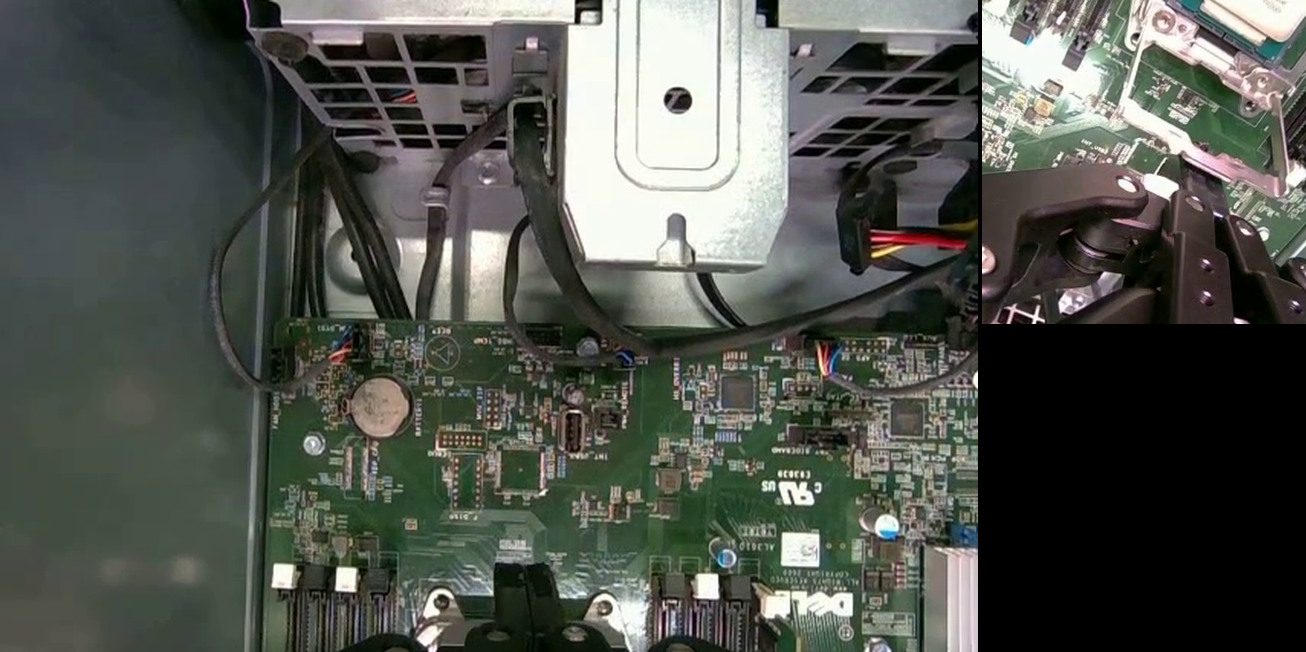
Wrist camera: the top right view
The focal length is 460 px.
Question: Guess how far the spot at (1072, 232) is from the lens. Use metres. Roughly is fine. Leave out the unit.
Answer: 0.11

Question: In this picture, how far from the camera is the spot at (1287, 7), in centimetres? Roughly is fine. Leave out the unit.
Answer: 17

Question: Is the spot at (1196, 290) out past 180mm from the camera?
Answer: No.

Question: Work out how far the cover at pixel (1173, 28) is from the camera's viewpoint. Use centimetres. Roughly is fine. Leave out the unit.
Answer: 18

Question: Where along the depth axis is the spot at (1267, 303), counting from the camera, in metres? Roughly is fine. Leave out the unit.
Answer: 0.09

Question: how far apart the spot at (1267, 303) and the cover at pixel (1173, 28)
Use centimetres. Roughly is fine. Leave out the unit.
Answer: 12

